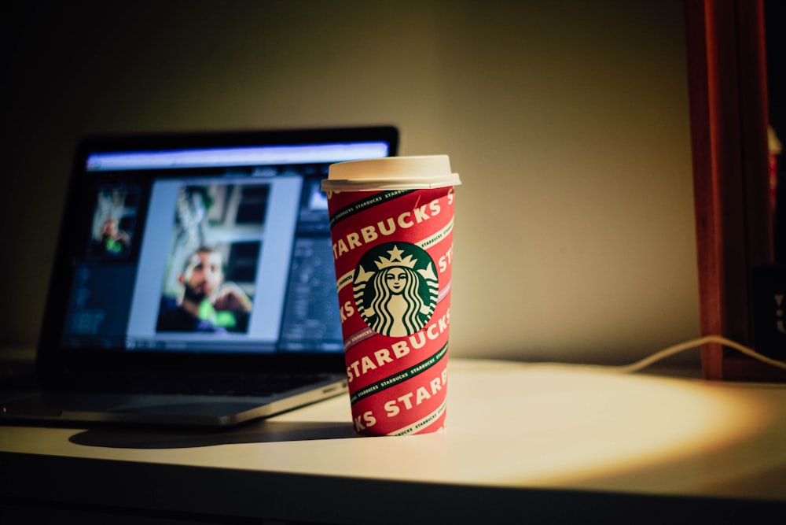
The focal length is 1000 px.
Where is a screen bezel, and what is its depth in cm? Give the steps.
Pixel: (71, 232)
Endpoints: (39, 358), (388, 125)
Apparent size = √((388 - 39)² + (358 - 125)²) = 420 px
True size ≈ 38.5 cm
Depth = focal length · true size / apparent size = 1000 · 38.5 / 420 = 91.7 cm
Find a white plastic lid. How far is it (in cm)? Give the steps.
Pixel: (391, 174)
Endpoints: (322, 180), (457, 174)
Apparent size = √((457 - 322)² + (180 - 174)²) = 135 px
True size ≈ 8.8 cm
Depth = focal length · true size / apparent size = 1000 · 8.8 / 135 = 65.2 cm
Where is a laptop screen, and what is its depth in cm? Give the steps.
Pixel: (205, 244)
Endpoints: (54, 279), (394, 152)
Apparent size = √((394 - 54)² + (279 - 152)²) = 363 px
True size ≈ 33.0 cm
Depth = focal length · true size / apparent size = 1000 · 33.0 / 363 = 90.9 cm
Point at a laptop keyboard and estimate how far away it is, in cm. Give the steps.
Pixel: (193, 384)
Endpoints: (54, 384), (325, 377)
Apparent size = √((325 - 54)² + (384 - 377)²) = 271 px
True size ≈ 22.2 cm
Depth = focal length · true size / apparent size = 1000 · 22.2 / 271 = 81.9 cm
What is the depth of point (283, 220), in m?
0.90
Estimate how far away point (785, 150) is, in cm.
82.5
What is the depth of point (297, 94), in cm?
105.3
